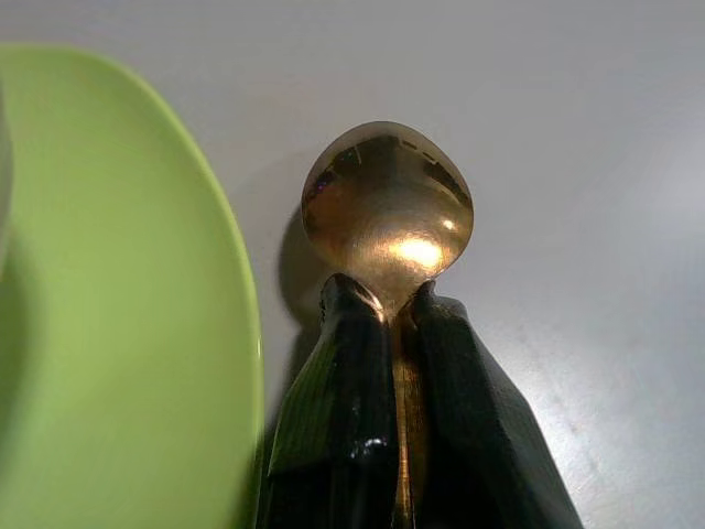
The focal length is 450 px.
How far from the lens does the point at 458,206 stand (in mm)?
99

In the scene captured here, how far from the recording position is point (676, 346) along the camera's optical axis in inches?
4.09

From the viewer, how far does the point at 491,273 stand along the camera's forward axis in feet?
0.373

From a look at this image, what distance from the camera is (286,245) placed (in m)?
0.114

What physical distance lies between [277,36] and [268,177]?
0.061 meters

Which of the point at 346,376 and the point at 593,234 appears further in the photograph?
the point at 593,234

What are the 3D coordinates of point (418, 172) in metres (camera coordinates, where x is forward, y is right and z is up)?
(0.100, 0.014, 0.020)

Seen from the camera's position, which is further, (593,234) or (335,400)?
(593,234)

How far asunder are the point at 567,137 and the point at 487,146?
24 mm

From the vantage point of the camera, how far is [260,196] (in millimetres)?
120

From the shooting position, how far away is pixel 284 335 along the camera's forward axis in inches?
4.14

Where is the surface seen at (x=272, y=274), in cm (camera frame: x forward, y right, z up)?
(11.1, -2.1, -0.3)

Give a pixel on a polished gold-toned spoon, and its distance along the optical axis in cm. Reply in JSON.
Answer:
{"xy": [389, 211], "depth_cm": 9.8}

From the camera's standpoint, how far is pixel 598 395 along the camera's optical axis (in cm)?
10.1

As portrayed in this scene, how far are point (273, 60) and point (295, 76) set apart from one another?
0.036 feet

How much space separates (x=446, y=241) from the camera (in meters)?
0.097

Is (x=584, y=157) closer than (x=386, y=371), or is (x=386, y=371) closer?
(x=386, y=371)
